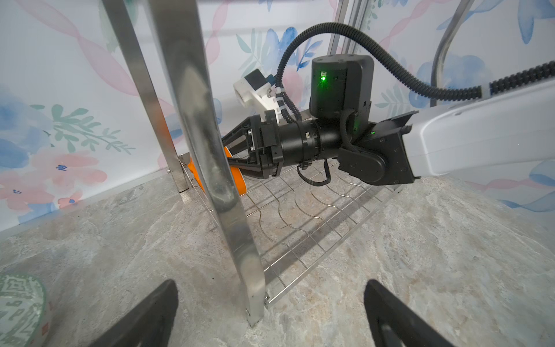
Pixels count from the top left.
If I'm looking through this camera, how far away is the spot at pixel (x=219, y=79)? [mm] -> The z-distance from the camera to the spot at pixel (x=219, y=79) is 435 mm.
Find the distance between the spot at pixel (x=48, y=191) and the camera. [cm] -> Measured from the camera, the spot at pixel (x=48, y=191) is 34.7 cm away.
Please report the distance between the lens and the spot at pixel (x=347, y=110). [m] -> The depth of the spot at pixel (x=347, y=110) is 0.209 m.
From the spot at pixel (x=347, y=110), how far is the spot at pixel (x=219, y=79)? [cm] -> The vector from the spot at pixel (x=347, y=110) to the spot at pixel (x=219, y=79) has a length of 33.2 cm.
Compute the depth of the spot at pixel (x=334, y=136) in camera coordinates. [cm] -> The estimated depth of the spot at pixel (x=334, y=136) from the camera is 23.7 cm.
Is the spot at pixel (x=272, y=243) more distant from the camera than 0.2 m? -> yes
